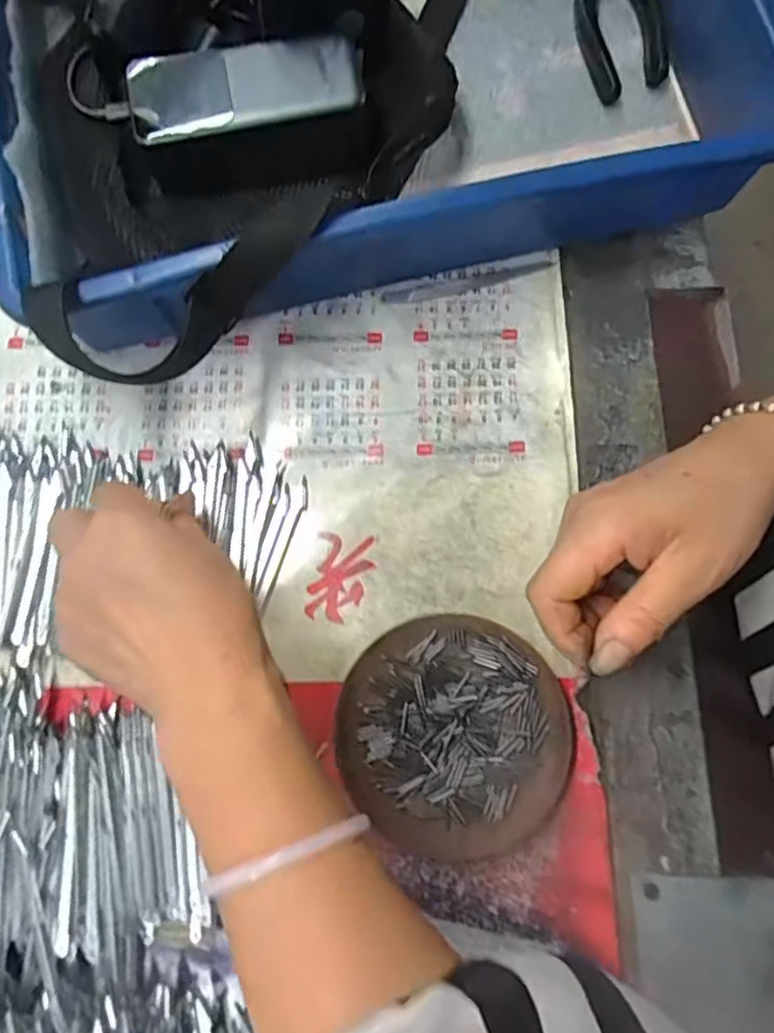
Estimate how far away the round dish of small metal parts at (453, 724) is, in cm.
33.1
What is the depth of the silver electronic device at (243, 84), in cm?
36.0
